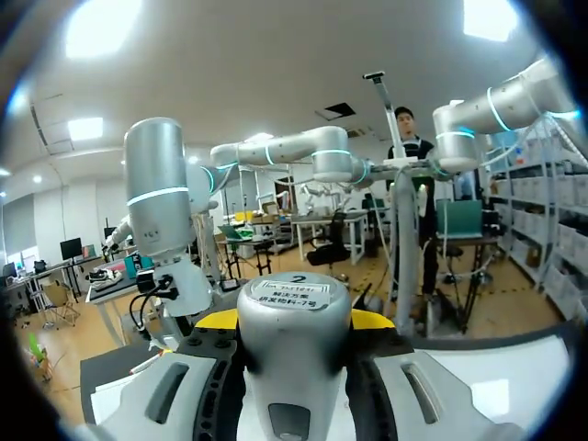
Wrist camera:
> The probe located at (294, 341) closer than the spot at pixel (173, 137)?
Yes.
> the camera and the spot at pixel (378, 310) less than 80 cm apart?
No.
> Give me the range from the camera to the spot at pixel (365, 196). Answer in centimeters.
473.8
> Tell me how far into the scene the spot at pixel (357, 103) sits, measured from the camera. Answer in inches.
102.1
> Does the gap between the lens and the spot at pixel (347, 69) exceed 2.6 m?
No.
